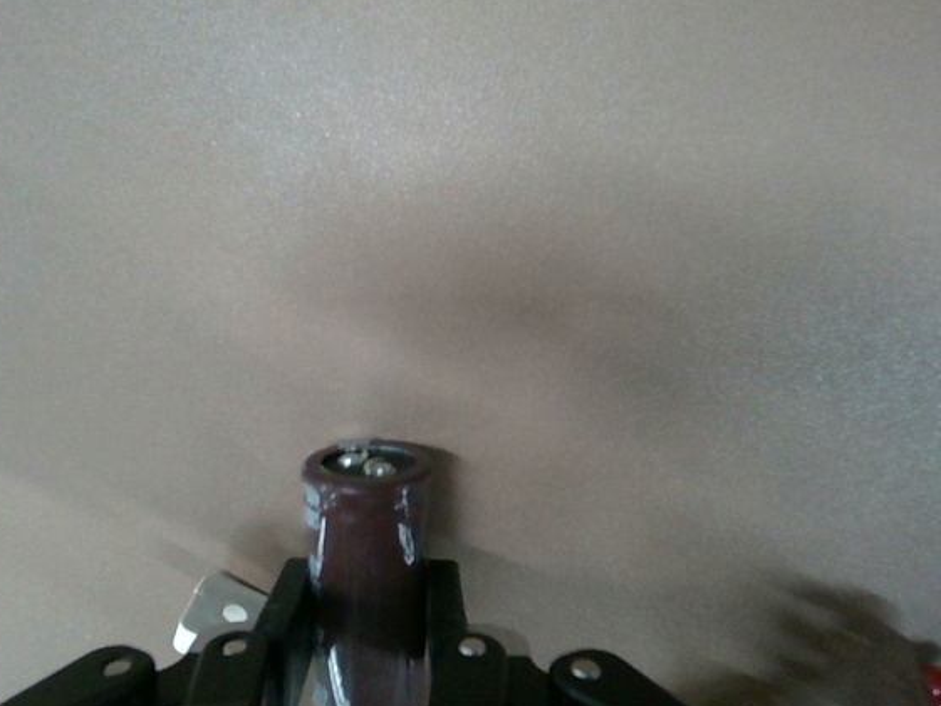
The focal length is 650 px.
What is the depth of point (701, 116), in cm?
13.3
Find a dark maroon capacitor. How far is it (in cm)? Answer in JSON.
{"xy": [366, 535], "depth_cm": 14.0}
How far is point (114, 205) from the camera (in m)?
0.160
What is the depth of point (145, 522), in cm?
18.1
